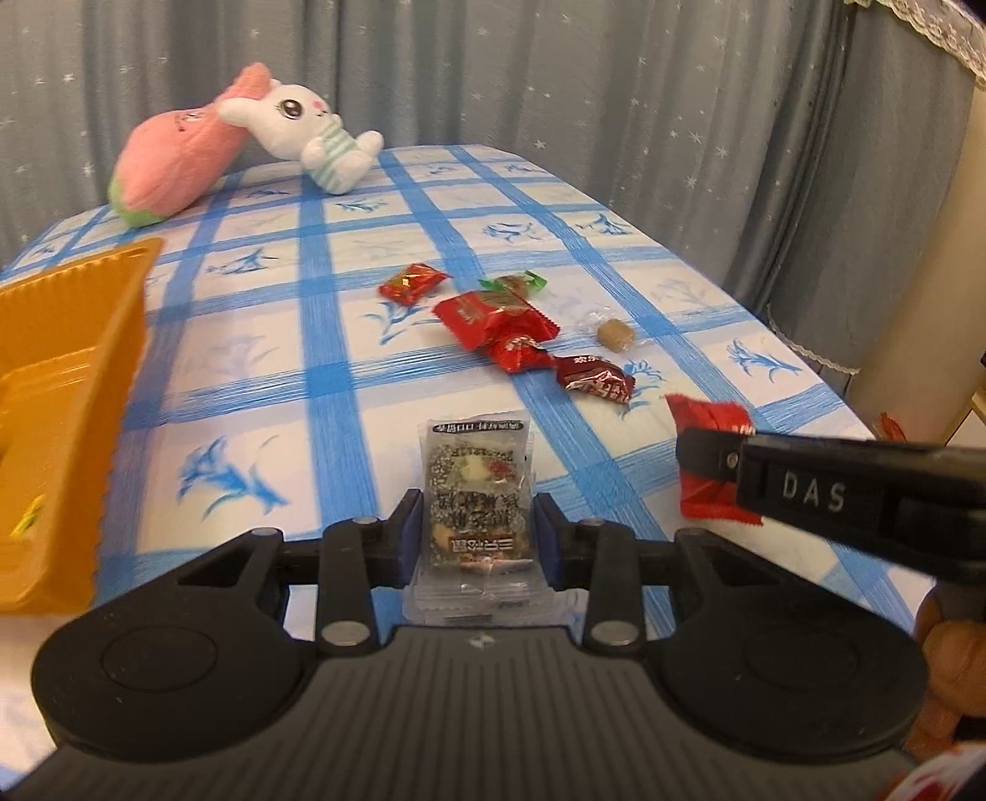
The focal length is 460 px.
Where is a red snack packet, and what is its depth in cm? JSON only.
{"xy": [416, 279], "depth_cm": 31.9}
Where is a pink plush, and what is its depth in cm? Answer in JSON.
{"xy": [176, 154], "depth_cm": 37.8}
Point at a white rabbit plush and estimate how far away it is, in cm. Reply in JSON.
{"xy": [296, 126], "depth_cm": 40.5}
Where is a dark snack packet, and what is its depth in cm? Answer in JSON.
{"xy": [586, 374], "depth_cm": 25.4}
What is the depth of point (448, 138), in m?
0.752
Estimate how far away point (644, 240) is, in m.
0.439
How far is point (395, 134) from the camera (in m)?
0.671
